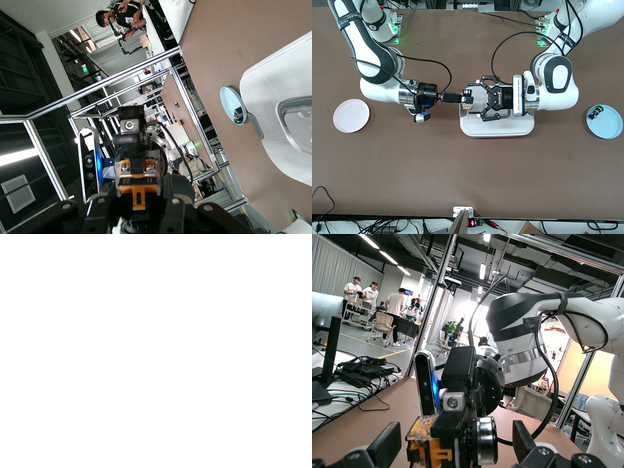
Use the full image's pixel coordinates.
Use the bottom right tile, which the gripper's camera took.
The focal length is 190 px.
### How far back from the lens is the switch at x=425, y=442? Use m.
0.155 meters.

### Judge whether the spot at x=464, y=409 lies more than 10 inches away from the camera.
No.

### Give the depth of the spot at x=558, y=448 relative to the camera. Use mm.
1087 millimeters.

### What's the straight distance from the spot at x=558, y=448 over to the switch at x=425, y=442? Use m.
1.184 meters.

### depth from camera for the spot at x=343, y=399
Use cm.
85.8 centimeters.

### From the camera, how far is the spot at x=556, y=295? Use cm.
39.5 centimeters.

